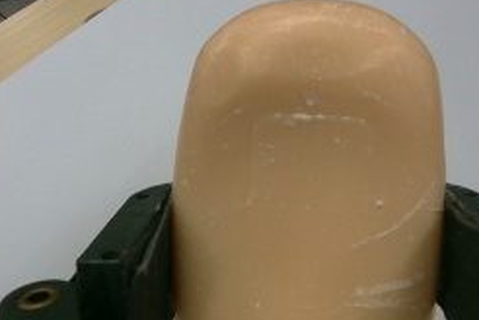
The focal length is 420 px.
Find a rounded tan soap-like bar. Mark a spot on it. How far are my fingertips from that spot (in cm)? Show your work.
Where the fingertips would meet: pixel (302, 209), depth ≈ 11.4 cm
Rounded tan soap-like bar: pixel (308, 186), depth ≈ 7.9 cm
Ahead = object depth - fingertip depth = 7.9 - 11.4 = -3.5 cm
Right of the fingertips ≈ -0.2 cm
Down from the fingertips ≈ -0.7 cm
Distance = √(ahead² + right² + down²) = √((-3.5)² + (-0.2)² + (-0.7)²) = 3.6 cm
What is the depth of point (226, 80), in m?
0.08
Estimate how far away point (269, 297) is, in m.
0.08
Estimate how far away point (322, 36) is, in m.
0.08
